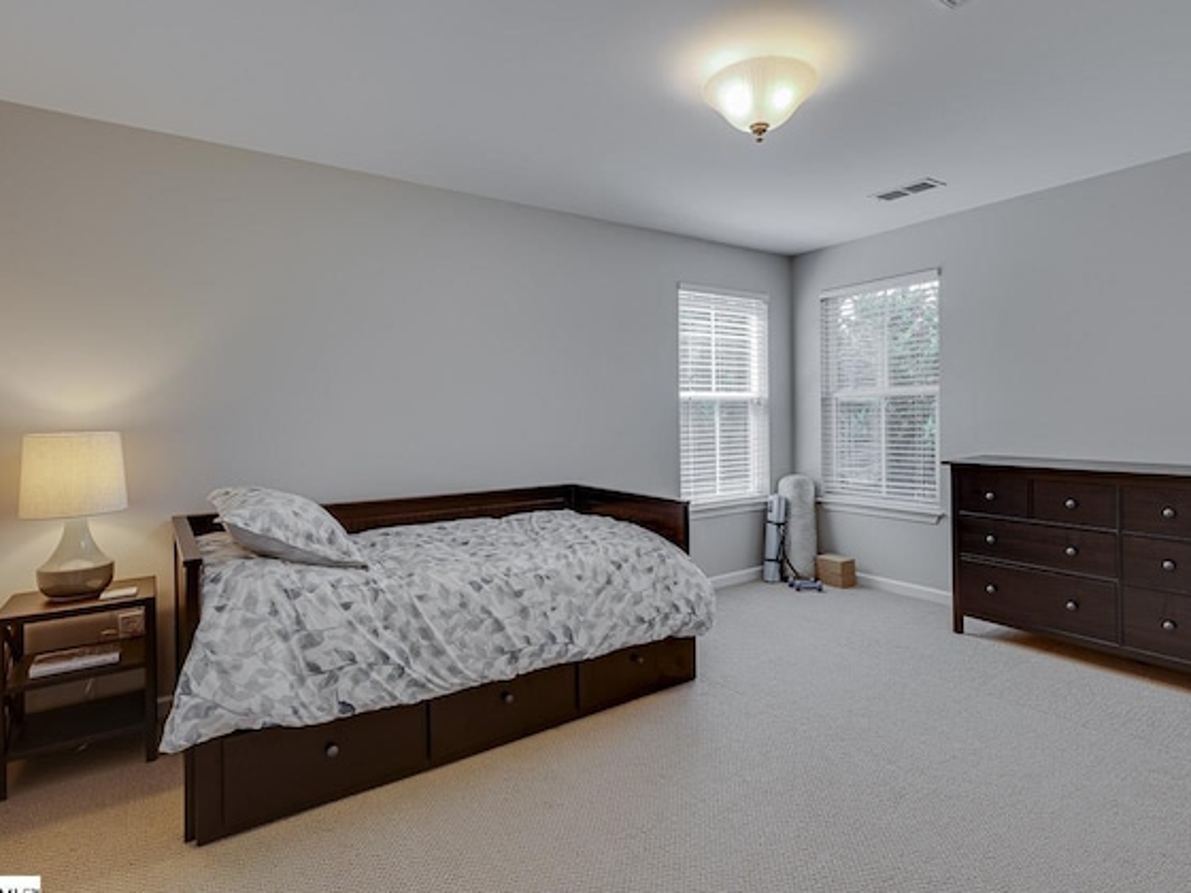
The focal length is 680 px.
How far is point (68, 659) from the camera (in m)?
2.428
